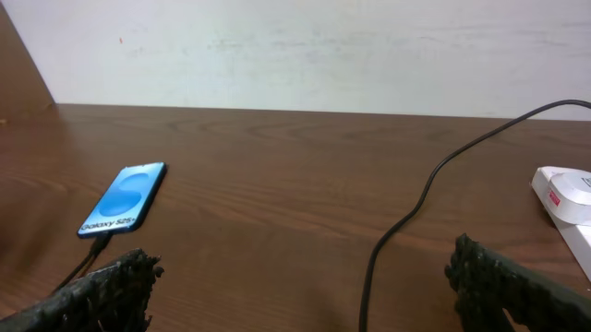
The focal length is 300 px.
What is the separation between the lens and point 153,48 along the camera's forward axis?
0.684m

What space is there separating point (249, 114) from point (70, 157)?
1.168 feet

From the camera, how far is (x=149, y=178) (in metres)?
0.454

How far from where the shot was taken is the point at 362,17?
0.521 meters

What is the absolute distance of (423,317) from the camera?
0.801ft

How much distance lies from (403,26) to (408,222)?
352mm

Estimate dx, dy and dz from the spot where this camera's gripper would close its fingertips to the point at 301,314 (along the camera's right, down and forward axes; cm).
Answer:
(0.8, 9.5, 16.2)

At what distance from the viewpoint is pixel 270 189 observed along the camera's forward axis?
1.371 ft

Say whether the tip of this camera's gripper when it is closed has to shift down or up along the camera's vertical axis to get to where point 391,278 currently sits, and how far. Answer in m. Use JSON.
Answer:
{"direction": "down", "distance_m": 0.072}

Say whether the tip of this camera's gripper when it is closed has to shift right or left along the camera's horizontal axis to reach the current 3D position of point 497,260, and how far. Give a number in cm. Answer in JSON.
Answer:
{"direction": "right", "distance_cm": 5.2}

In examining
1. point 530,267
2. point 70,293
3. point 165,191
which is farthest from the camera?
point 165,191

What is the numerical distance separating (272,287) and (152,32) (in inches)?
24.92

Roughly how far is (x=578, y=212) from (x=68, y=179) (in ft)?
2.214

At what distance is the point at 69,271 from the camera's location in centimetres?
32.5

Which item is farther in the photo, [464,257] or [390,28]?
[390,28]

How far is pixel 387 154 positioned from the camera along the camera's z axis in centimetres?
46.6

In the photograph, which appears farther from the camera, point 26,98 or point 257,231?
point 26,98

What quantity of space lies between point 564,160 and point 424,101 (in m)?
0.228

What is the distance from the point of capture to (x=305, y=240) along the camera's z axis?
331 mm

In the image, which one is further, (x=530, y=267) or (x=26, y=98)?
(x=26, y=98)

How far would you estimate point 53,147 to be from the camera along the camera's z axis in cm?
61.9

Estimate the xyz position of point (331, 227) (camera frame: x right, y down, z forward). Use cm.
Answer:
(4.5, 7.2, 34.3)

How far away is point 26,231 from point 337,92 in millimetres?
543

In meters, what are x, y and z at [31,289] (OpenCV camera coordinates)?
(-0.272, 0.130, 0.310)

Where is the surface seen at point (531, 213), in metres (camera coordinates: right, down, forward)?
(0.266, 0.055, 0.330)

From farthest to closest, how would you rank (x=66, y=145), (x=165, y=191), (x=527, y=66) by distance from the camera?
(x=66, y=145) → (x=527, y=66) → (x=165, y=191)

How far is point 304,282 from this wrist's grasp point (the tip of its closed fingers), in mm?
205
